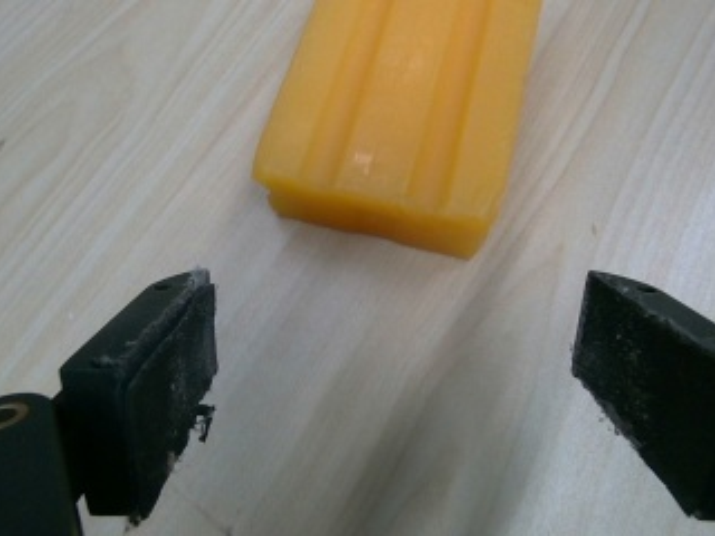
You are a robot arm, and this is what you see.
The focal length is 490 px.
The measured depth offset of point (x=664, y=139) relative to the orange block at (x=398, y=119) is one inch.
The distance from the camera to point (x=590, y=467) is five inches.
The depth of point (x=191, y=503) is five inches.
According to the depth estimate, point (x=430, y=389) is six inches from the camera.
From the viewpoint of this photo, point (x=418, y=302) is six inches away.
